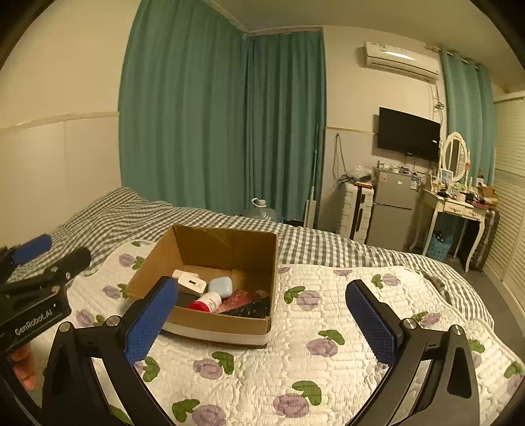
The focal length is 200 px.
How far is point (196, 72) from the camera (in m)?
1.26
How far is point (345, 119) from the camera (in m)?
1.78
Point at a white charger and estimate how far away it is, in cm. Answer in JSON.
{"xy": [192, 283], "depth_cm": 32.6}
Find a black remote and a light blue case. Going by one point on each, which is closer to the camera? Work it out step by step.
Black remote: pixel (252, 310), depth ~ 24.9 cm
Light blue case: pixel (220, 287), depth ~ 36.0 cm
Compare the depths: 24.9 < 36.0
Answer: black remote
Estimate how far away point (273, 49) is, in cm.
177.9
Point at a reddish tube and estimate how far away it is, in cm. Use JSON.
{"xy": [237, 300], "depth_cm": 33.5}
